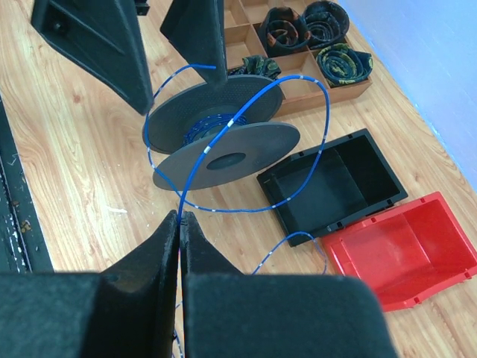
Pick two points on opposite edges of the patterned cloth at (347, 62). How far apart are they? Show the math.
Real size ≈ 8.9 cm
Edge pixels: (320, 69), (371, 57)
Size in the image = sqrt((371 - 320)^2 + (69 - 57)^2) = 52 px
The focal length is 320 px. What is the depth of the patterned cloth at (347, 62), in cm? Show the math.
Depth = focal length * real size / size in the image = 320 * 8.9 / 52 = 54.8 cm
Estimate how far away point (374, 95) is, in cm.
61.9
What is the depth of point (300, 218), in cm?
51.5
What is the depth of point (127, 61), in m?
0.183
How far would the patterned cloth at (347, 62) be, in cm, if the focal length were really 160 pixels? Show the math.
Depth = focal length * real size / size in the image = 160 * 8.9 / 52 = 27.4 cm
